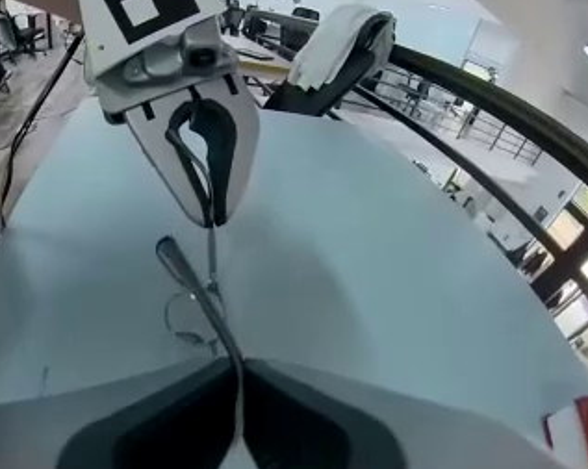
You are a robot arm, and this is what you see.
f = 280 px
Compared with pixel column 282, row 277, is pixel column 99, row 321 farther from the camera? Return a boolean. False
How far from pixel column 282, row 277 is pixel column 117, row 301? I get 0.172 m.
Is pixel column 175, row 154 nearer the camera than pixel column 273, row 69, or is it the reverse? That's pixel column 175, row 154.
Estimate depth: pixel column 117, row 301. It's roughly 0.219 m from the lens.
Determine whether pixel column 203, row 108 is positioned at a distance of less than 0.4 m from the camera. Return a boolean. True
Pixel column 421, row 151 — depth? I'd say 4.080 m.
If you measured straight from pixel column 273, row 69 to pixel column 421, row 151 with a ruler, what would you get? About 3.492 m apart.
